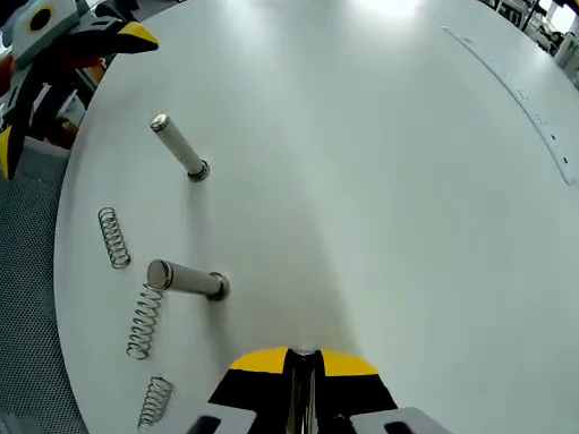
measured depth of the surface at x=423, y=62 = 0.19 metres
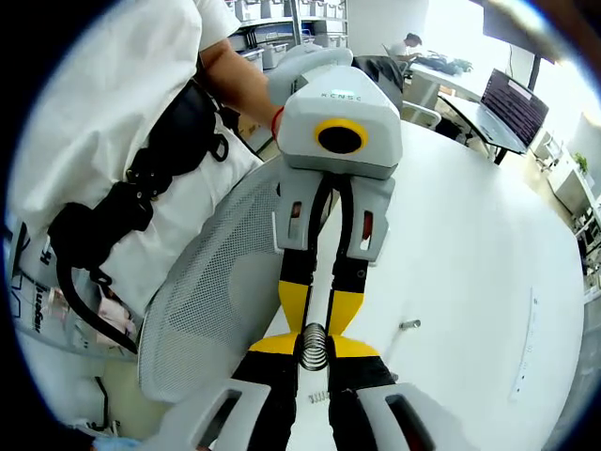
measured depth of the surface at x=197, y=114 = 0.16 metres
